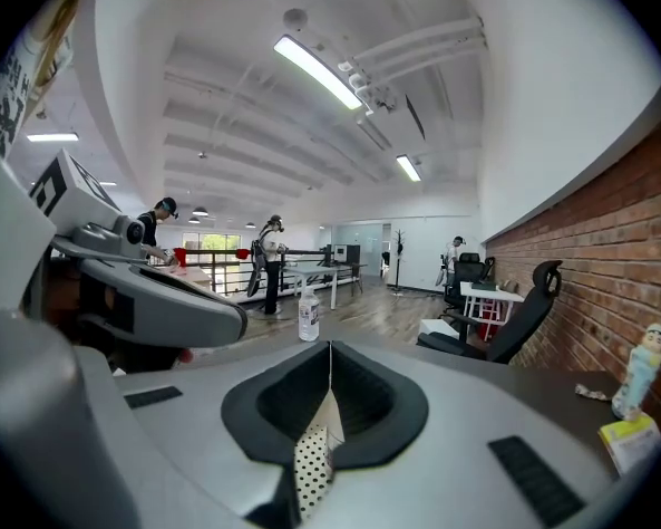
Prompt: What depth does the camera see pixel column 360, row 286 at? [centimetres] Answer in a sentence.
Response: The z-distance from the camera to pixel column 360, row 286 is 461.2 cm.

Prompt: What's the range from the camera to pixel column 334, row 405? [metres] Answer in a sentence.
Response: Relative to the camera, pixel column 334, row 405 sits at a depth of 0.304 m.

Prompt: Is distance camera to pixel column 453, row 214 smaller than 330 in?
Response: yes

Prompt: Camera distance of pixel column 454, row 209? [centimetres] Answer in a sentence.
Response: From the lens, pixel column 454, row 209 is about 369.6 cm away.

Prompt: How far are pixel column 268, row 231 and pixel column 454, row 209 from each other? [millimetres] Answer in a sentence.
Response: The estimated distance from pixel column 454, row 209 to pixel column 268, row 231 is 4466 mm.

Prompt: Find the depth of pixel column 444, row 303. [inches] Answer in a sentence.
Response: The z-distance from the camera to pixel column 444, row 303 is 131.6 in.

